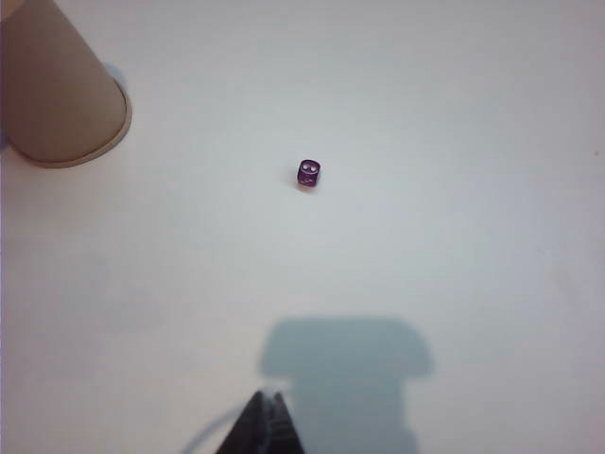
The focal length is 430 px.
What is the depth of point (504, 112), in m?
0.289
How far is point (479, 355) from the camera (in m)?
0.230
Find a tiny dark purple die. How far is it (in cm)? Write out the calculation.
Position in the image: (309, 172)
Edge pixels: (305, 186), (311, 160)
Span in the image = √((311 − 305)² + (186 − 160)²) = 27 px
Actual span ≈ 1.7 cm
Distance = focal length × actual span ÷ span in the image = 430 × 1.7 ÷ 27 = 27.1 cm
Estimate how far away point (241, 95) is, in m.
0.288
